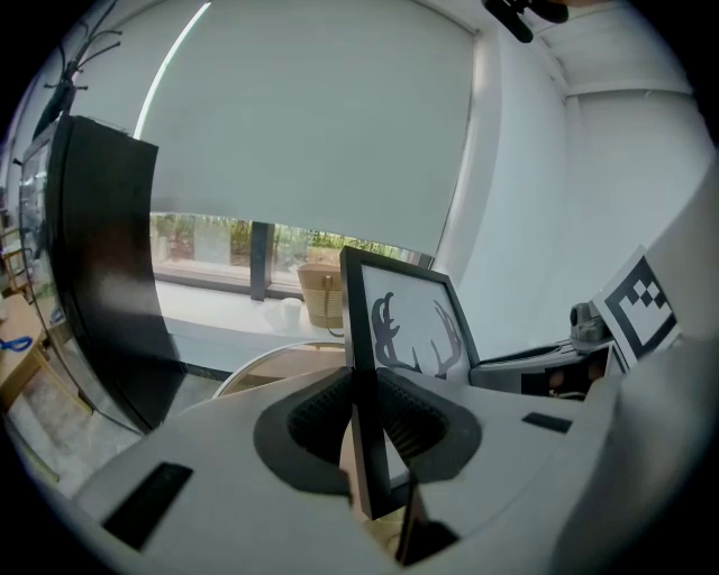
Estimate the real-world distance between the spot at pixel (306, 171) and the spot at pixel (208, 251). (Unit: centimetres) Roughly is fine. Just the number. 77
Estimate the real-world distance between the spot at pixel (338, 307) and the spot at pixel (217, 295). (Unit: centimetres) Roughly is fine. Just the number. 63
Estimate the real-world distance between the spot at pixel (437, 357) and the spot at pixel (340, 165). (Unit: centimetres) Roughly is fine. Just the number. 74
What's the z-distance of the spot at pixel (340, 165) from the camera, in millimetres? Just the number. 601
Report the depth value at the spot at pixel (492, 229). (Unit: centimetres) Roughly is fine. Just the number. 65
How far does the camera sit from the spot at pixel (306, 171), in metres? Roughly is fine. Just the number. 0.58
